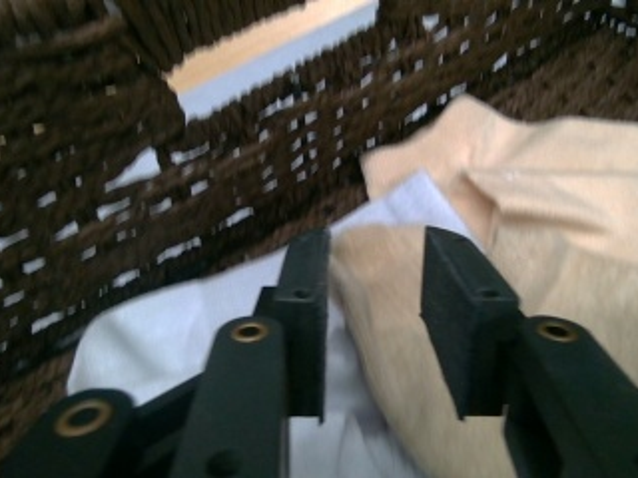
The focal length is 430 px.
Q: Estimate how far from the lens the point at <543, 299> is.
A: 5.3 inches
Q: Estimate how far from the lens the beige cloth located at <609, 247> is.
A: 5.7 inches
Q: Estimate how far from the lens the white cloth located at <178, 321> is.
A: 6.3 inches
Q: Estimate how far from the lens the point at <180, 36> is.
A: 4.5 inches
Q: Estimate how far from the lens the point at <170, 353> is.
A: 6.1 inches
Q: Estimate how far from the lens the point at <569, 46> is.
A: 8.6 inches
